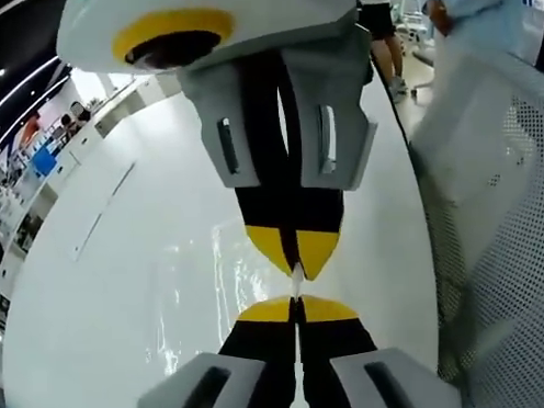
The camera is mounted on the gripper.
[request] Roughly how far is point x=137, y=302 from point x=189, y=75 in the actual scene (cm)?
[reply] 27.0
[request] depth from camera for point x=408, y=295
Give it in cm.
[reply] 15.5
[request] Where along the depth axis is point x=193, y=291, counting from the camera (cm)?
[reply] 22.7
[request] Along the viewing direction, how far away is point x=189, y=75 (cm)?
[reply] 9.0
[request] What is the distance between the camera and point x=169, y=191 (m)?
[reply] 0.364
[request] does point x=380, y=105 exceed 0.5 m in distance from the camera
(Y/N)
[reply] N.
